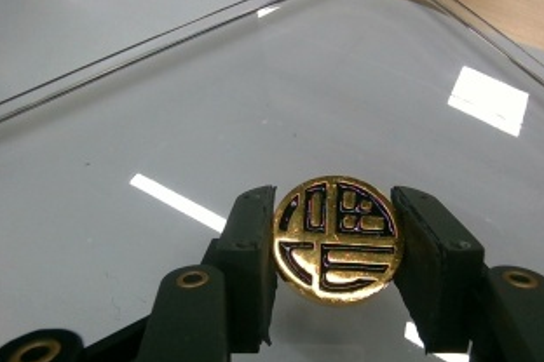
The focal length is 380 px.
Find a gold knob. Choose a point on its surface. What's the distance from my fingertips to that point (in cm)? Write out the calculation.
Where the fingertips would meet: pixel (332, 216), depth ≈ 11.2 cm
Gold knob: pixel (335, 241), depth ≈ 8.8 cm
Forward = object depth - fingertip depth = 8.8 - 11.2 = -2.4 cm
Right of the fingertips ≈ -0.1 cm
Down from the fingertips ≈ 0.4 cm
Straight-line distance = √(forward² + right² + down²) = √((-2.4)² + (-0.1)² + 0.4²) = 2.4 cm
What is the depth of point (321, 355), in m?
0.117
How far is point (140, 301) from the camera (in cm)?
12.5
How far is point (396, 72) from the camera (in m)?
0.171
